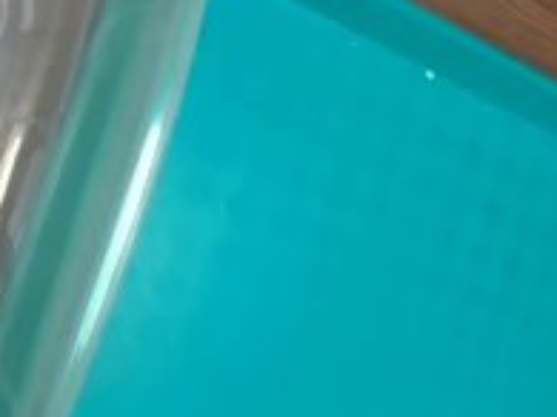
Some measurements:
- the depth at the surface at column 175, row 381?
- 32.7 cm
- the depth at the surface at column 452, row 207?
- 37.9 cm
- the depth at the surface at column 41, row 169?
- 30.0 cm
- the depth at the surface at column 418, row 187?
- 37.3 cm
- the depth at the surface at column 232, row 138?
- 33.9 cm
- the depth at the surface at column 155, row 275?
- 32.5 cm
